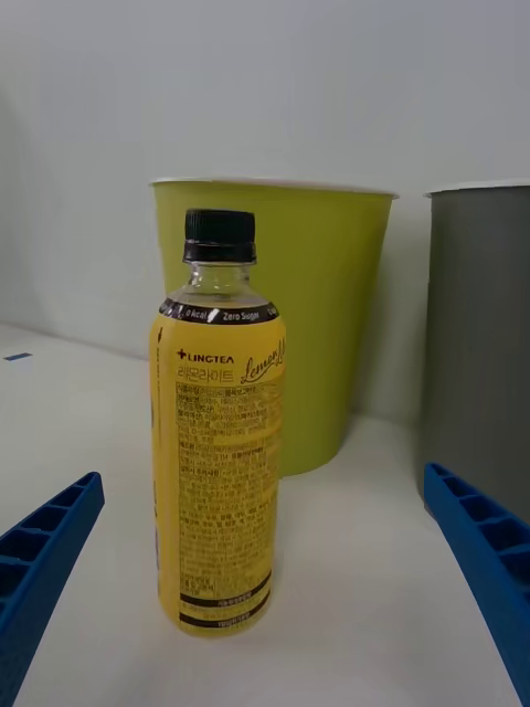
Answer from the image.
Edge to edge, the small yellow plastic bottle seen at (218, 443) spans 5.8 centimetres.
Taking depth into account, the small yellow plastic bottle seen at (218, 443) and the gray bin seen at (480, 333) are 16.6 centimetres apart.
Relative to the camera, the gray bin seen at (480, 333) sits at a depth of 24.8 centimetres.
Looking through the camera, the small yellow plastic bottle seen at (218, 443) is about 18.1 centimetres away.
